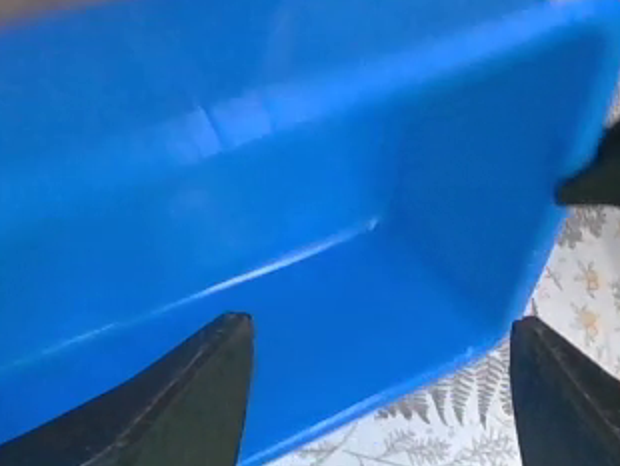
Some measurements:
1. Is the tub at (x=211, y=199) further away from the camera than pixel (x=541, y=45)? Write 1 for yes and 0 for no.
1
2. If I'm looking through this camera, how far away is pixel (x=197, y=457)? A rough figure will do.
I'd say 11cm.
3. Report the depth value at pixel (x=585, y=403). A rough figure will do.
10cm or so.
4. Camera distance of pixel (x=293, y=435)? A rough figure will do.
43cm from the camera.
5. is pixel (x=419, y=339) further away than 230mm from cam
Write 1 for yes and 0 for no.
1
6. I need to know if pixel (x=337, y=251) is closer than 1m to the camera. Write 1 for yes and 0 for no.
1
